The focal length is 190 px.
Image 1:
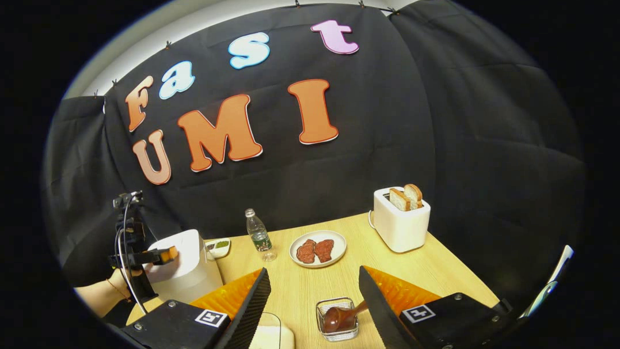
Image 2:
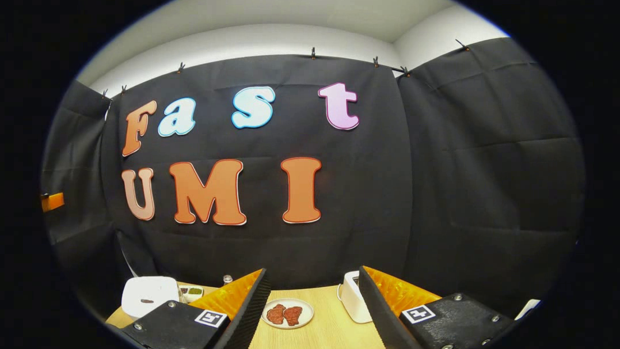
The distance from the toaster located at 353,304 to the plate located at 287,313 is 0.252 metres.
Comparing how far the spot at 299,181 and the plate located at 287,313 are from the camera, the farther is the spot at 299,181.
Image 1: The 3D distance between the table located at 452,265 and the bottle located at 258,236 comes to 0.596 metres.
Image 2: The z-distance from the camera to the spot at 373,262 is 0.809 metres.
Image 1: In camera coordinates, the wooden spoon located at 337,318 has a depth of 0.222 metres.
